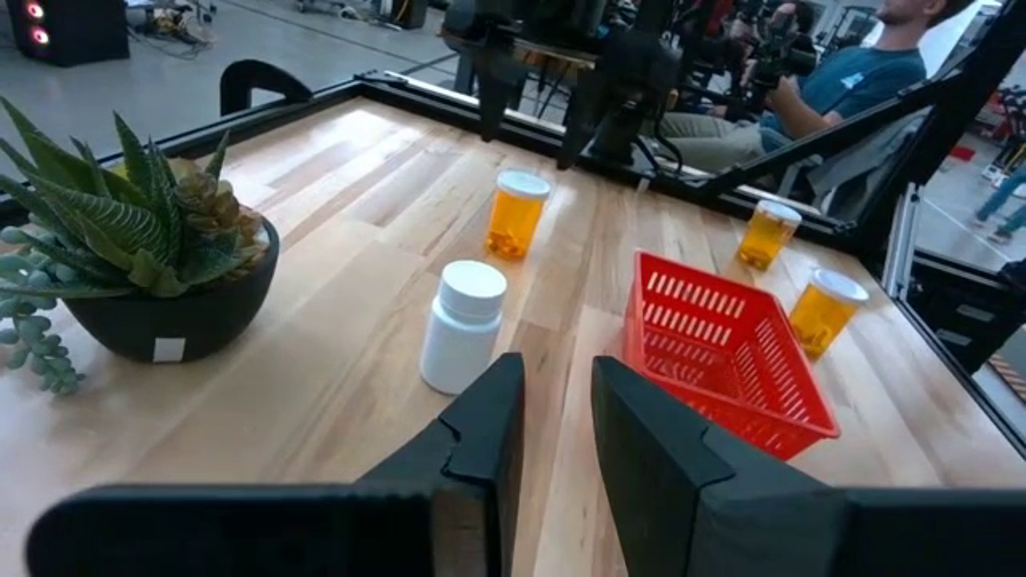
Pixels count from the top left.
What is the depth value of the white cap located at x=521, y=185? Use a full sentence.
In camera coordinates, the white cap located at x=521, y=185 has a depth of 0.424 metres.
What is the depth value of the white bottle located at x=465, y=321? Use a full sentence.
In camera coordinates, the white bottle located at x=465, y=321 has a depth of 0.272 metres.
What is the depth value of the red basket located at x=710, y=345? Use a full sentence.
In camera coordinates, the red basket located at x=710, y=345 has a depth of 0.408 metres.
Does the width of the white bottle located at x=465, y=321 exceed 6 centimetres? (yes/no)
no
